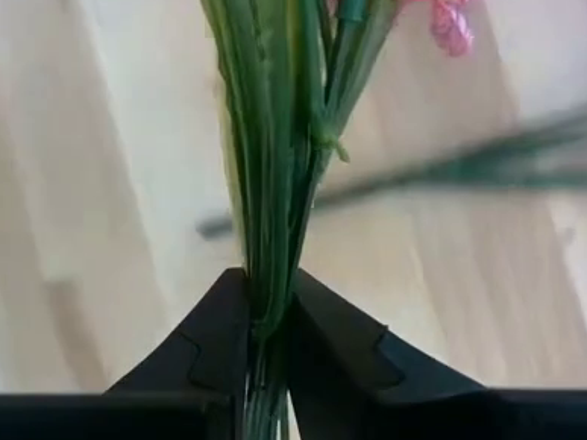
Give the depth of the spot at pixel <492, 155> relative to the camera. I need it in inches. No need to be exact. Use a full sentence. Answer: The spot at pixel <492, 155> is at a depth of 7in.
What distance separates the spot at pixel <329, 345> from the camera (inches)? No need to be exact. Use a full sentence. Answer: In camera coordinates, the spot at pixel <329, 345> has a depth of 3in.
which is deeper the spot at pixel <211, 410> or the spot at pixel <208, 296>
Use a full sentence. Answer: Seen from the camera, of the spot at pixel <211, 410> and the spot at pixel <208, 296> the further one is the spot at pixel <208, 296>.
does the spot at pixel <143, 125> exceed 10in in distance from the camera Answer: No.
